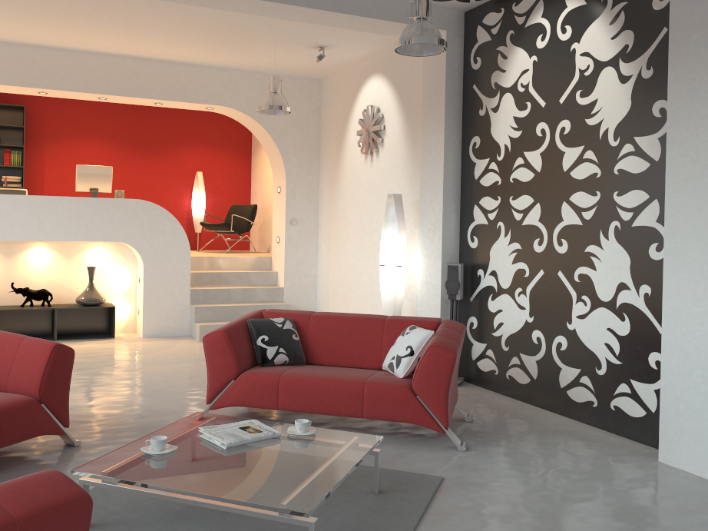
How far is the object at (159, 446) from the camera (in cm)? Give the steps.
Opposite edges: (142, 452), (176, 445)
Actual size ≈ 16.8 cm
Apparent size = sqrt((176 - 142)^2 + (452 - 445)^2) = 35 px
Focal length ≈ 680 px
Distance = focal length * actual size / apparent size = 680 * 16.8 / 35 = 326.4 cm
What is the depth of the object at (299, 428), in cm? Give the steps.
Opposite edges: (286, 430), (315, 430)
Actual size ≈ 15.3 cm
Apparent size = 315 - 286 = 29 px
Distance = focal length * actual size / apparent size = 680 * 15.3 / 29 = 358.8 cm
